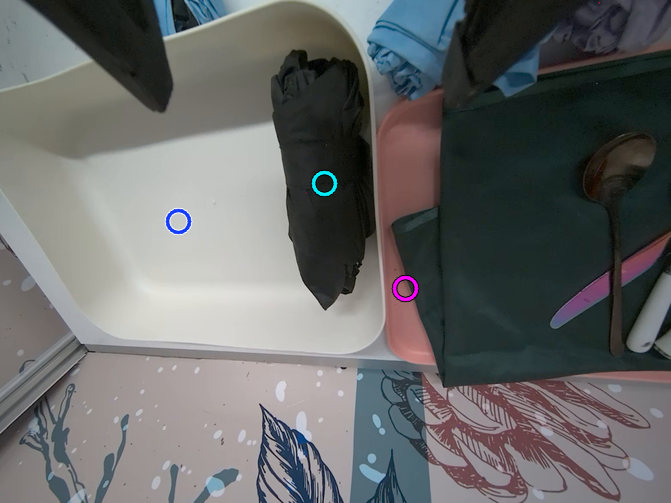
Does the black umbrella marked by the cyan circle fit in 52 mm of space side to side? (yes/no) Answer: no
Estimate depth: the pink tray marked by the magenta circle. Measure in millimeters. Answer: 309
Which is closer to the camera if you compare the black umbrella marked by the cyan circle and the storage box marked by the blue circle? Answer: black umbrella
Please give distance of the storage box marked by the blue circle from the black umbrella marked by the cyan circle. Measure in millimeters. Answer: 211
